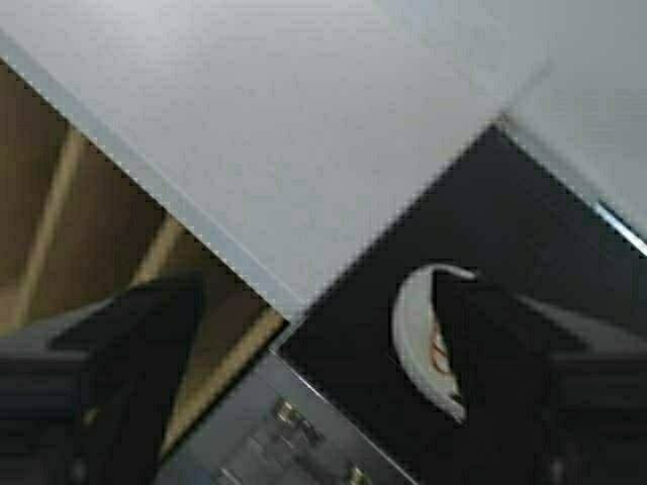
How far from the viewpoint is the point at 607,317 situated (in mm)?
803

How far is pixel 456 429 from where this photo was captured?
0.58 m
